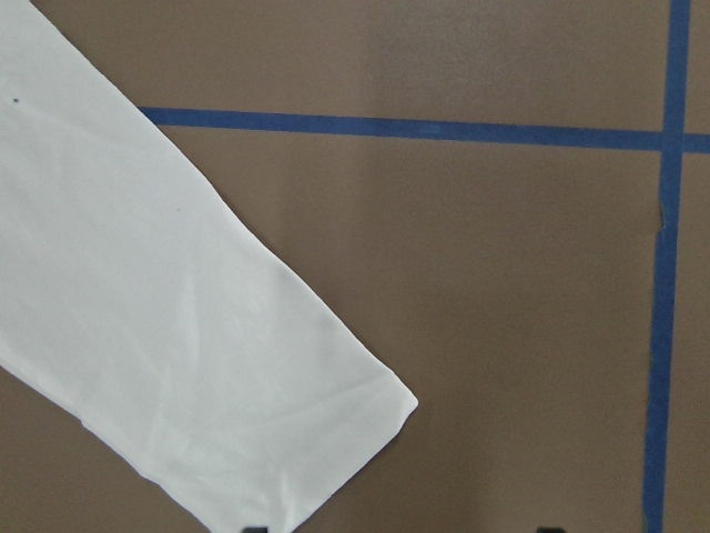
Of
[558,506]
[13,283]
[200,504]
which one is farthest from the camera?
[13,283]

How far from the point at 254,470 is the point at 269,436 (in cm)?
1.9

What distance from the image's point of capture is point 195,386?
10.92 inches

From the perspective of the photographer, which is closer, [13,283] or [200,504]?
[200,504]

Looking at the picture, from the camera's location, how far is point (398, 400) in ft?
0.86

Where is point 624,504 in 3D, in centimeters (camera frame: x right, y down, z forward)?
(12.9, 11.6, 24.7)

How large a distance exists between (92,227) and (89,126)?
6.0cm

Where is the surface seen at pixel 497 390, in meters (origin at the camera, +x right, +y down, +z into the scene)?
(0.071, 0.063, 0.259)

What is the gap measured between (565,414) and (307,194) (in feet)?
0.57

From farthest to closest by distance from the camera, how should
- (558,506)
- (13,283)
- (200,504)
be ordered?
(13,283) → (200,504) → (558,506)

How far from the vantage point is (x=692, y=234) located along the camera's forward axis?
0.25 meters

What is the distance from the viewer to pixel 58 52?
1.005ft

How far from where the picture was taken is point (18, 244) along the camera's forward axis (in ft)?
0.98

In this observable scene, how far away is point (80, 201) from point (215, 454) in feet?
0.54

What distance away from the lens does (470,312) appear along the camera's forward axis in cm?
26.4

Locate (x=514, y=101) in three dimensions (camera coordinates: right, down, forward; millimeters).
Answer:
(83, -86, 269)

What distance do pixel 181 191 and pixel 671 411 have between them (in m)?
0.28

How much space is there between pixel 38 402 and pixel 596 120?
34.1cm

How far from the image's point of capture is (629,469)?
24.8 cm

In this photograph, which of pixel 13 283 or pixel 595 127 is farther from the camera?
pixel 13 283

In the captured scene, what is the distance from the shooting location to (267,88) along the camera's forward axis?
28.8 centimetres

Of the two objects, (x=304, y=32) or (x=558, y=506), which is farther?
(x=304, y=32)

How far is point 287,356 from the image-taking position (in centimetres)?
27.3
